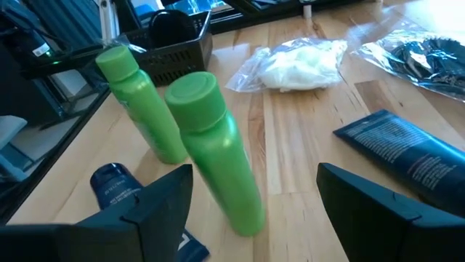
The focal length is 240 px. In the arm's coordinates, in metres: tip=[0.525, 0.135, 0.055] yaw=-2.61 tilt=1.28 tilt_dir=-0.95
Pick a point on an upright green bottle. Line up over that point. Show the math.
Upright green bottle: pixel (217, 160)
Going straight down, the gripper lands at: (278, 229)
Error right in the image ≈ -0.015 m
Error up in the image ≈ -0.004 m
Image right, in the arm's axes = (cos(yaw), sin(yaw)) = (cos(-2.61), sin(-2.61)) = (-0.862, -0.507)
Image up, in the arm's axes = (-sin(yaw), cos(yaw)) = (0.507, -0.862)
Move = error right · image right + error up · image up = -0.015 · (-0.862, -0.507) + (-0.004) · (0.507, -0.862) = (0.011, 0.011) m
Target = tip + move = (0.525, 0.135) + (0.011, 0.011) = (0.536, 0.146) m
Length of the move = √(0.011² + 0.011²) = 0.016 m
Lined up before the move (within 0.02 m)? 0.016 < 0.02, so yes
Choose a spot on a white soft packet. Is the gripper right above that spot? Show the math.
White soft packet: pixel (301, 62)
Going straight down, the gripper lands at: (278, 229)
Error right in the image ≈ 0.047 m
Error up in the image ≈ 0.143 m
Image right, in the arm's axes = (cos(yaw), sin(yaw)) = (cos(-2.61), sin(-2.61)) = (-0.862, -0.507)
Image up, in the arm's axes = (-sin(yaw), cos(yaw)) = (0.507, -0.862)
Move = error right · image right + error up · image up = 0.047 · (-0.862, -0.507) + 0.143 · (0.507, -0.862) = (0.032, -0.147) m
Target = tip + move = (0.525, 0.135) + (0.032, -0.147) = (0.557, -0.012) m
Length of the move = √(0.032² + (-0.147)²) = 0.150 m
Lined up (within 0.02 m)? 0.150 ≥ 0.02, so no
